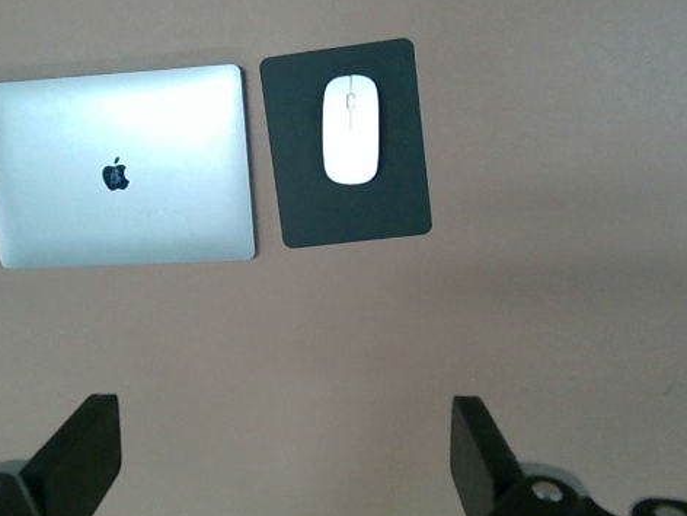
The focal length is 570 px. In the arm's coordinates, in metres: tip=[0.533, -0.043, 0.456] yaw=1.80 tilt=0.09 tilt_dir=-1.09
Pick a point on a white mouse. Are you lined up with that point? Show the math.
White mouse: pixel (352, 127)
Going straight down, the gripper lands at: (348, 222)
Offset right in the picture ≈ 0.007 m
Offset up in the picture ≈ 0.102 m
Picture right, in the arm's axes = (cos(yaw), sin(yaw)) = (cos(1.80), sin(1.80)) = (-0.227, 0.974)
Picture up, in the arm's axes = (-sin(yaw), cos(yaw)) = (-0.974, -0.227)
Move = offset right × picture right + offset up × picture up = 0.007 × (-0.227, 0.974) + 0.102 × (-0.974, -0.227) = (-0.101, -0.016) m
Target = tip + move = (0.533, -0.043) + (-0.101, -0.016) = (0.432, -0.059) m
Distance to move = √((-0.101)² + (-0.016)²) = 0.102 m
Lined up (within 0.02 m)? 0.102 ≥ 0.02, so no
